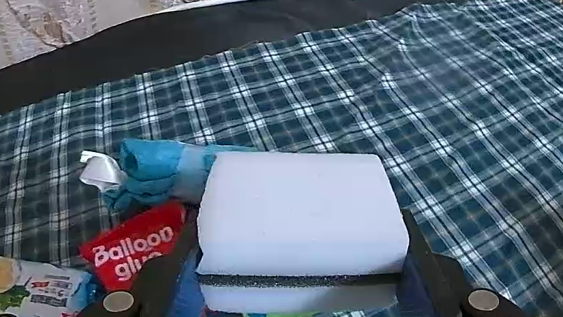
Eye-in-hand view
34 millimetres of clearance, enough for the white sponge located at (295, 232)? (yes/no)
no
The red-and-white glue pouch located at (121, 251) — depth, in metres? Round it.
about 0.20 metres
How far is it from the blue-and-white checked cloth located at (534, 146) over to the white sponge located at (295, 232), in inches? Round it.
about 10 inches
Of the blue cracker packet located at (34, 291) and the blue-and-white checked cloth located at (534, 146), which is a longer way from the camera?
the blue-and-white checked cloth
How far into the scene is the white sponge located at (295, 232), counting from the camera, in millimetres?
about 96 millimetres
